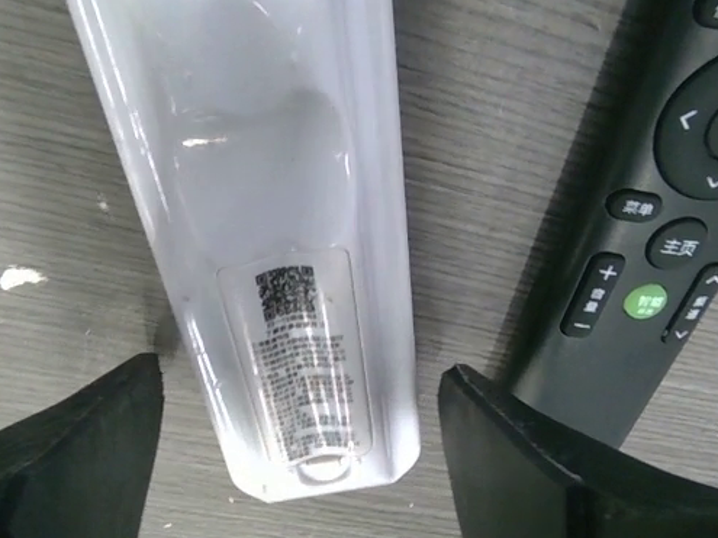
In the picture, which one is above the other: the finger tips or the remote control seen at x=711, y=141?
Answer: The remote control seen at x=711, y=141 appears above the finger tips in the picture.
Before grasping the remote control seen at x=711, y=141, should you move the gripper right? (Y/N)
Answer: Y.
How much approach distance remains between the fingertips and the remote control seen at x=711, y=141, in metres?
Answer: Estimated 0.015 metres.
